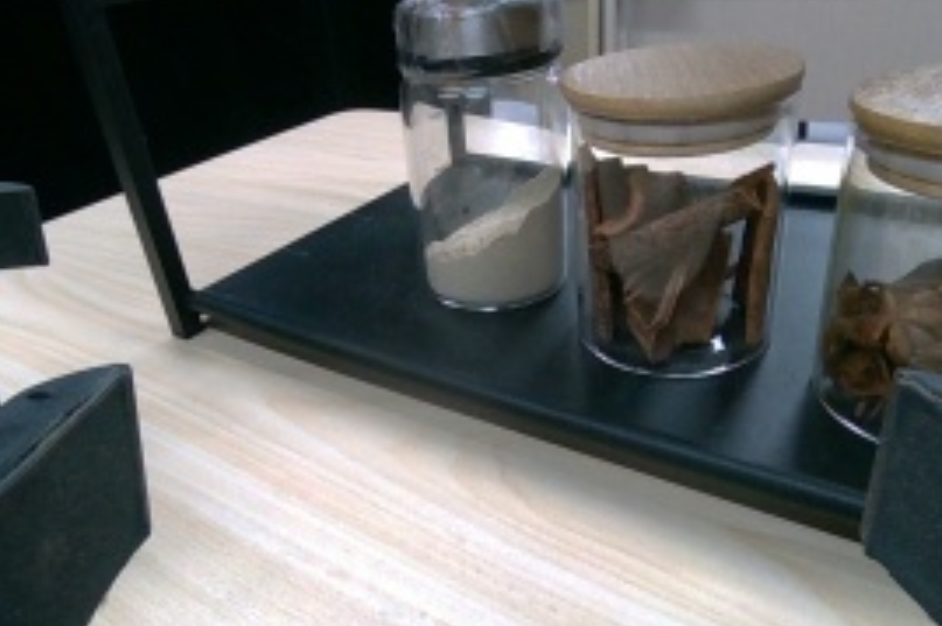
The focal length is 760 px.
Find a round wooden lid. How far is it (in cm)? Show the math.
Location: (705, 82)
Endpoints: (562, 82), (800, 82)
Size in pixels = 800 - 562 = 238 px
True size ~ 6.3 cm
Distance = focal length * true size / size in pixels = 760 * 6.3 / 238 = 20.1 cm
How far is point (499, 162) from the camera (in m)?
0.26
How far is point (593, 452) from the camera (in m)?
0.22
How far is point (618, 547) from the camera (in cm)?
19.4
